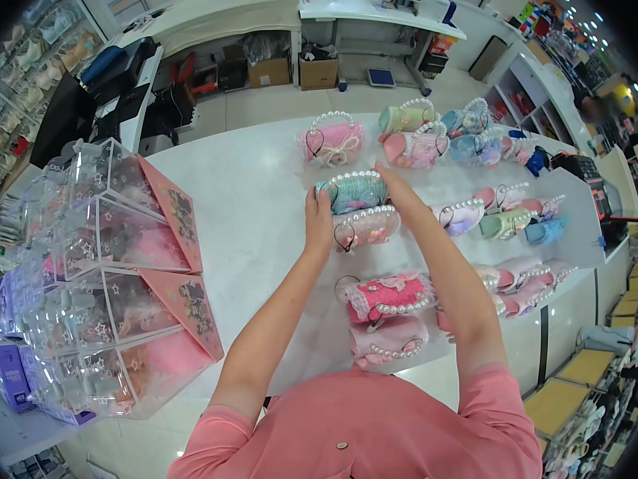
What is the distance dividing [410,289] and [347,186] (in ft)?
0.74

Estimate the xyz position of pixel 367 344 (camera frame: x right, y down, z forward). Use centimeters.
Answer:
(9.0, 18.8, 40.9)

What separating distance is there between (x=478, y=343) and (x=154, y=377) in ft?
1.51

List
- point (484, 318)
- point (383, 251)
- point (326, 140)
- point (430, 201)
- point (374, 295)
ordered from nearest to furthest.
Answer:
point (484, 318) < point (374, 295) < point (326, 140) < point (383, 251) < point (430, 201)

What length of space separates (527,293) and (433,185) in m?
0.40

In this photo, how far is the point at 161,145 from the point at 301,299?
140.3 centimetres

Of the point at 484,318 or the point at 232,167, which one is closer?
the point at 484,318

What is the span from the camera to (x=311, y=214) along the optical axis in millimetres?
454

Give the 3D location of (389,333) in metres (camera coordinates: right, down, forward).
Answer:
(0.135, 0.174, 0.423)

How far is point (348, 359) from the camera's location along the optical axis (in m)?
0.52

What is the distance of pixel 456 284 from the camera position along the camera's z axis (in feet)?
1.09

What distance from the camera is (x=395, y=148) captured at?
22.18 inches

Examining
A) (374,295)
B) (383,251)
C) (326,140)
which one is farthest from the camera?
(383,251)

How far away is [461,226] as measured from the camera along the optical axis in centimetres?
49.0

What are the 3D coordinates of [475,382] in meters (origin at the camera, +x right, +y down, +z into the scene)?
(0.191, 0.165, 0.211)

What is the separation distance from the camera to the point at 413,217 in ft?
1.35

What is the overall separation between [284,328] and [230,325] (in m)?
0.21

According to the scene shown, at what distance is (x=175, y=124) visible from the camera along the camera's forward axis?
61.75 inches

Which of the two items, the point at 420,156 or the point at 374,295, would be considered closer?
the point at 374,295

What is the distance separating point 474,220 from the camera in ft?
1.60

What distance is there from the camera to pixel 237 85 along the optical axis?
1.77 meters

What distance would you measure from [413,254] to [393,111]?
35.7 cm
